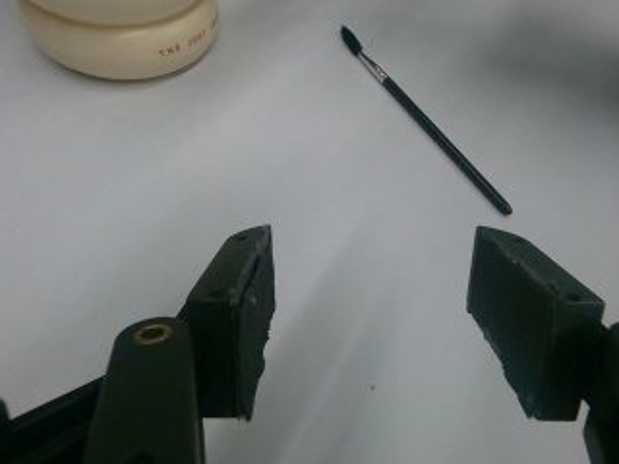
Of the pair the spot at (x=527, y=47) and the spot at (x=614, y=345), the one farther out is the spot at (x=527, y=47).
The camera sees the spot at (x=571, y=26) at a depth of 0.336 m.
Seen from the camera, the spot at (x=395, y=302) lies at a depth of 0.190 m.
Measured point to point, the spot at (x=571, y=26) and the spot at (x=207, y=149) are 0.322 m apart.
Along the camera's viewing axis, the spot at (x=409, y=420) is 0.164 m out.
A straight line from the spot at (x=294, y=109) to the spot at (x=395, y=302) would be 0.127 m long.
Seen from the camera, the spot at (x=294, y=109) lies at a depth of 0.246 m.
From the lens, the spot at (x=207, y=149) is about 0.223 m away.
